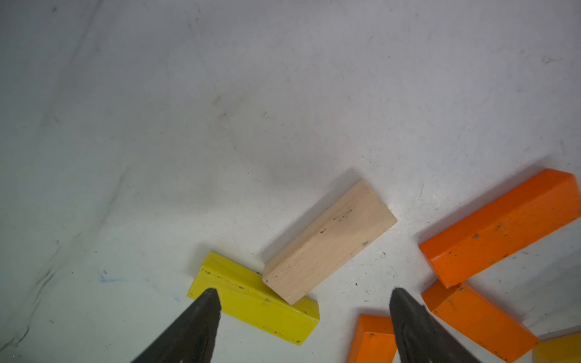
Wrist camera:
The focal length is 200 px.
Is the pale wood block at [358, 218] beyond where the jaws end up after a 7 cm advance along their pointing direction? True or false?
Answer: False.
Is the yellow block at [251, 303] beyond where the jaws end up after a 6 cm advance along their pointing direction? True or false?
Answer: False.
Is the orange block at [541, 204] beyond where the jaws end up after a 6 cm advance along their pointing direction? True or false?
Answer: False.
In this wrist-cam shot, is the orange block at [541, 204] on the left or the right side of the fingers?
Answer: Right.
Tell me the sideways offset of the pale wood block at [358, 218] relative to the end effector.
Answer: Right by 3.4 cm.
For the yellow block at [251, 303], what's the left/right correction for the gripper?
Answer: Left by 3.4 cm.
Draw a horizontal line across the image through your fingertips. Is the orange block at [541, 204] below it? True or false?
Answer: False.
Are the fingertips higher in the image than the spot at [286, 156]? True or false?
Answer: False.
